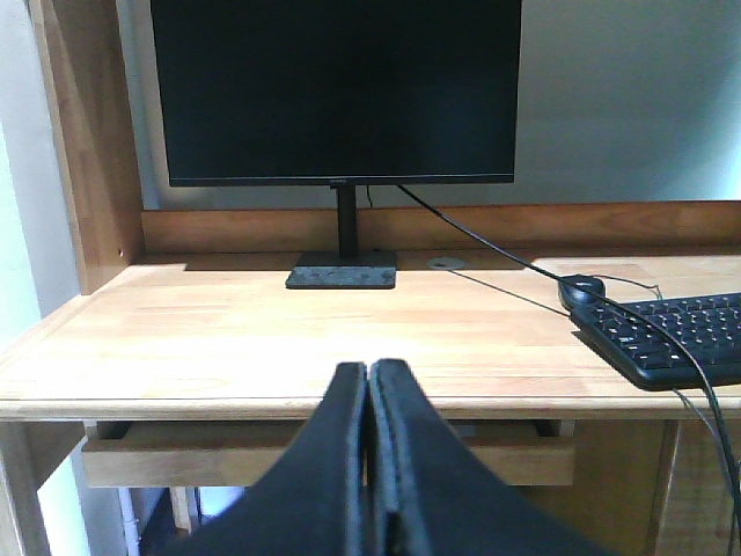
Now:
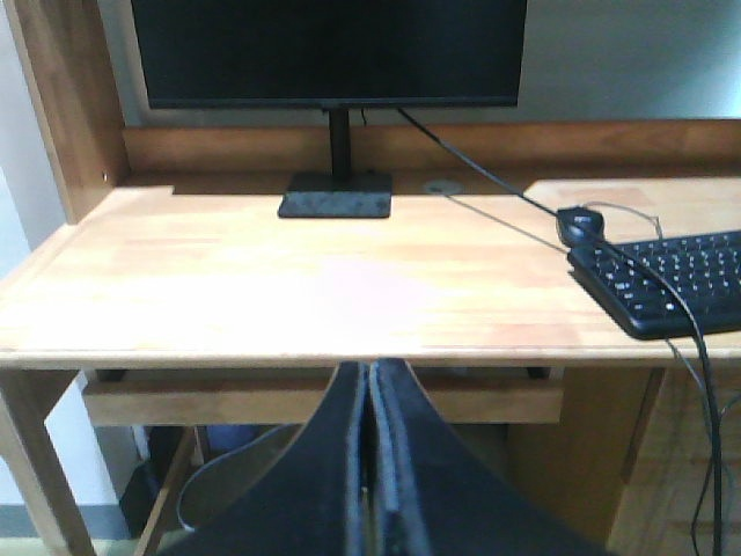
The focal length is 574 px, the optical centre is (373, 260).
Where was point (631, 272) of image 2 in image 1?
[634, 327]
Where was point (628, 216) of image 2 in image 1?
[628, 286]
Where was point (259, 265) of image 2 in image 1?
[266, 327]
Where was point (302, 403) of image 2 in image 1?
hidden
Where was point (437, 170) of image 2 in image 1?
[440, 250]
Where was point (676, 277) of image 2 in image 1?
[679, 332]
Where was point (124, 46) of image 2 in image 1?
[149, 138]
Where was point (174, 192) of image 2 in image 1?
[186, 269]
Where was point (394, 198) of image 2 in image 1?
[399, 272]
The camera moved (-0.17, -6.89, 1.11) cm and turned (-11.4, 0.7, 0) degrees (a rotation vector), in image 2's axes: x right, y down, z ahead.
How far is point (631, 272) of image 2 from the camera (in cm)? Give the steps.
Match in image 1: (634, 327)
Lens distortion: small
Without the rotation = (634, 327) rotated by (11.4, -0.7, 0) degrees = (625, 212)
Shift in y = 212 - 272 = -60 px
Pixels from centre = 212 - 260 = -48 px
Depth = (focal length · move down - pixels from centre · move ahead) / shift = (574 · (-6.89) - (-48) · 1.11) / (-60) = (-3954.86 - (-53.28)) / (-60) = -3901.58 / (-60) = 65.0 cm
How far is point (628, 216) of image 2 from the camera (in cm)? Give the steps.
Match in image 1: (628, 286)
Lens distortion: small
Without the rotation = (628, 286) rotated by (11.4, -0.7, 0) degrees = (622, 171)
Shift in y = 171 - 216 = -45 px
Pixels from centre = 171 - 260 = -89 px
Depth = (focal length · move down - pixels from centre · move ahead) / shift = (574 · (-6.89) - (-89) · 1.11) / (-45) = (-3954.86 - (-98.79)) / (-45) = -3856.07 / (-45) = 85.7 cm
